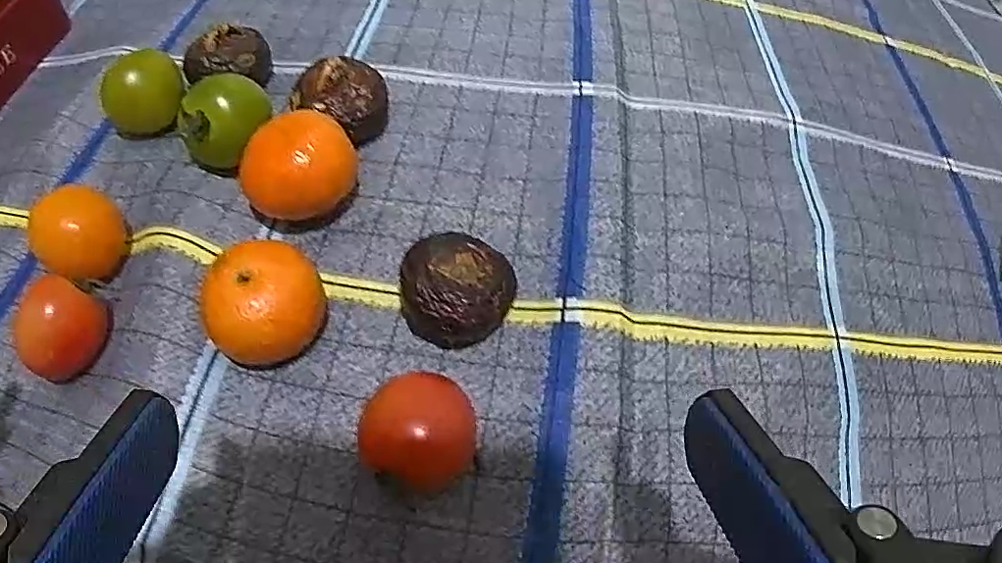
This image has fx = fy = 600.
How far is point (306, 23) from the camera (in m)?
0.291
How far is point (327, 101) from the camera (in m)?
0.221
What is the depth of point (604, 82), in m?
0.254
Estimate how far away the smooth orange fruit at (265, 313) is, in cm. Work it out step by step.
Physical size: about 3.7 cm
Edge pixels: (242, 242), (281, 361)
Size in the image = sqrt((281 - 242)^2 + (361 - 242)^2) = 125 px
Distance = focal length * physical size / size in the image = 600 * 3.7 / 125 = 17.8 cm
